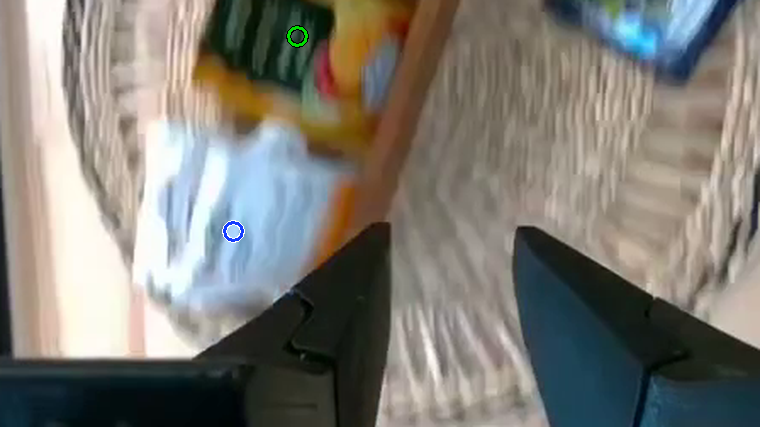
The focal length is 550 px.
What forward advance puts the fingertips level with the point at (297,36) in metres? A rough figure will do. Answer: 0.14
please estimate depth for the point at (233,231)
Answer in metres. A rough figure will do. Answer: 0.22
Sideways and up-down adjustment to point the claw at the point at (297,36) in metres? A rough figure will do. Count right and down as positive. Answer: -0.06, -0.02
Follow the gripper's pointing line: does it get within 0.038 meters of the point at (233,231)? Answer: nope
